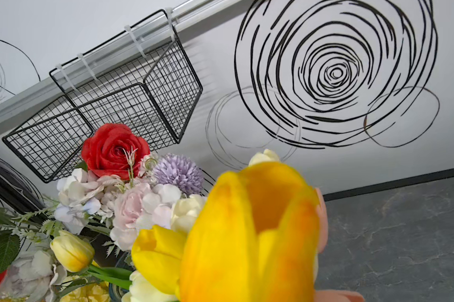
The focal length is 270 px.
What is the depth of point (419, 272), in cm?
40.9
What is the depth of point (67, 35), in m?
0.475
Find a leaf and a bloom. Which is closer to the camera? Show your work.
Leaf: pixel (5, 246), depth: about 34.1 cm
Bloom: pixel (73, 250), depth: about 28.7 cm
Depths: 28.7 < 34.1
Answer: bloom
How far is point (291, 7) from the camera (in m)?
0.408
